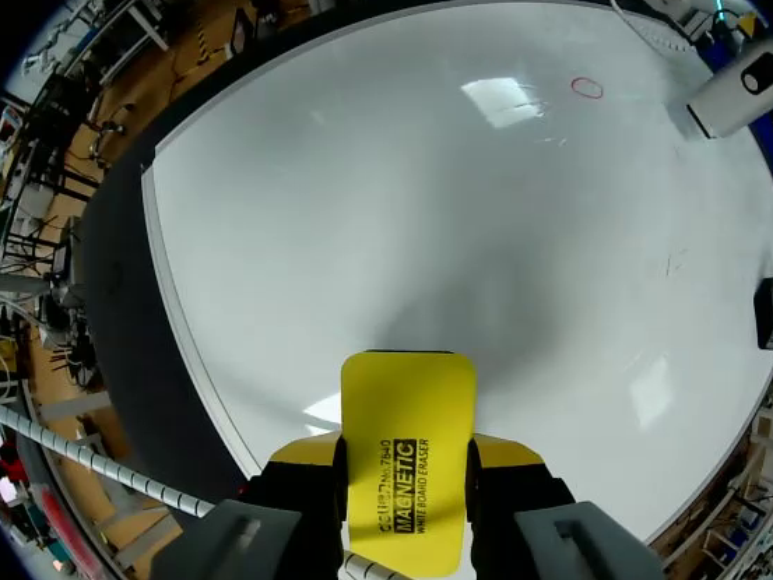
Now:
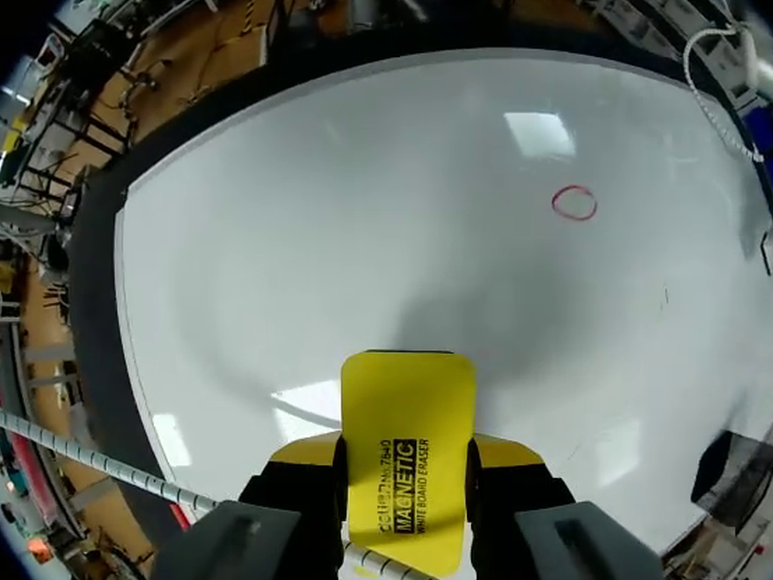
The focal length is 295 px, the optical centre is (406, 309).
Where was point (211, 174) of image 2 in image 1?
[265, 99]
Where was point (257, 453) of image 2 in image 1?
hidden
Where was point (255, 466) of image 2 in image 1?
hidden
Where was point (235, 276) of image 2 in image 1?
[317, 163]
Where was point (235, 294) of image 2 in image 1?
[320, 179]
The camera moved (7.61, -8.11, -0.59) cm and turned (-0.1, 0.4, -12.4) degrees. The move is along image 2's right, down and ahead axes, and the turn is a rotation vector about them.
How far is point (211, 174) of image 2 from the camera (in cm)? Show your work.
Same point in image 1: (265, 99)
Lens distortion: too large to triangulate
Depth ≈ 17.3 cm
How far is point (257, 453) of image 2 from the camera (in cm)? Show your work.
Same point in image 1: hidden, so can't triangulate
Depth ≈ 16.8 cm
